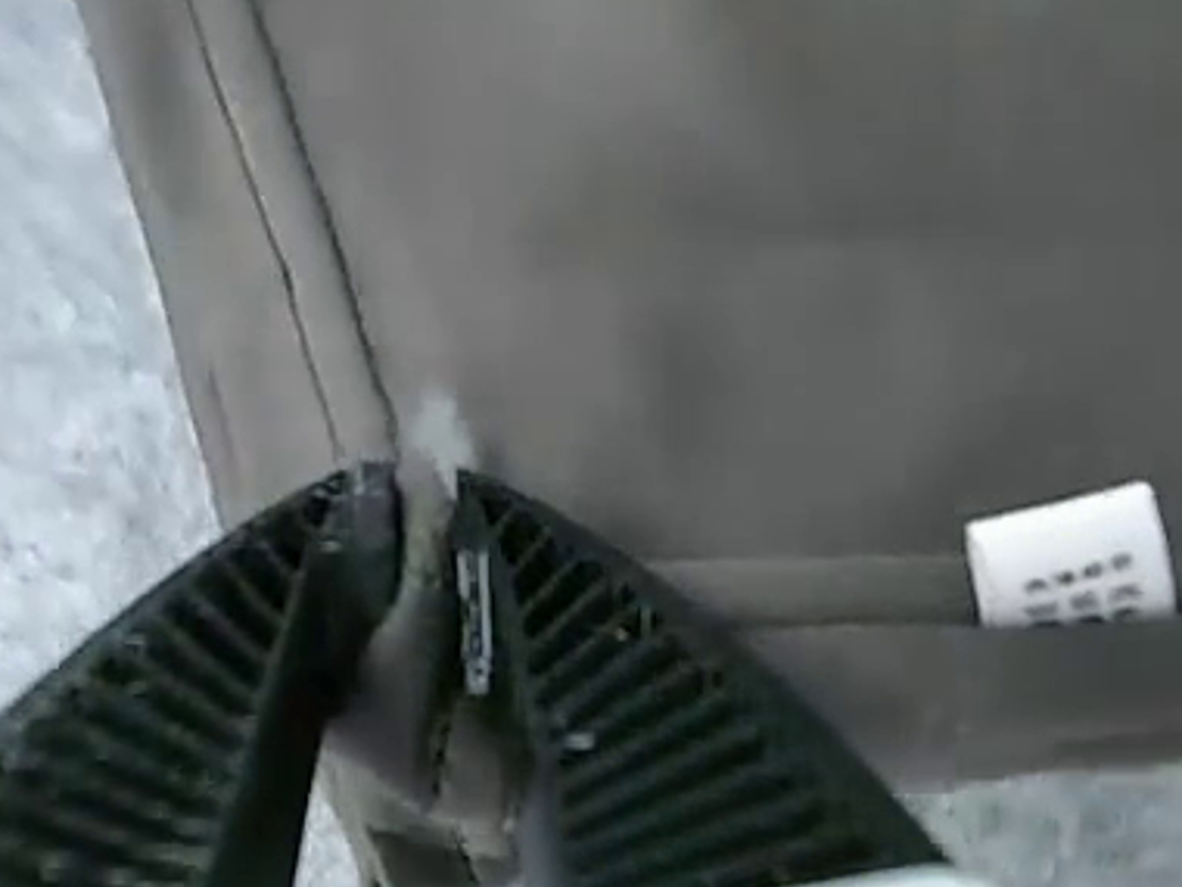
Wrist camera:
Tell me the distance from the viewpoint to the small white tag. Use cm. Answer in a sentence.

From where the picture was taken, the small white tag is about 15.4 cm away.

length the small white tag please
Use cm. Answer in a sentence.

Measured along its longest side, the small white tag is about 2.1 cm.

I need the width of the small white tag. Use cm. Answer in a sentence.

The small white tag has a width of 1.3 cm.

